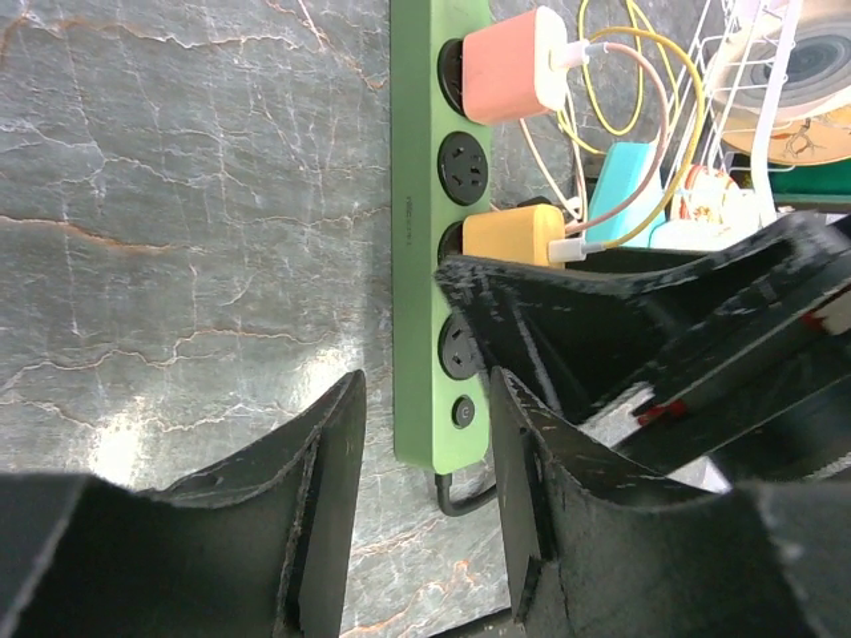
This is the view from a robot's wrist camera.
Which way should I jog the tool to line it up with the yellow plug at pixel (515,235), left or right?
Right.
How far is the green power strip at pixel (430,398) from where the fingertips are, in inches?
Around 4.5 in.
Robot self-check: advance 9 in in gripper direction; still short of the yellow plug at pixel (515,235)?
No.
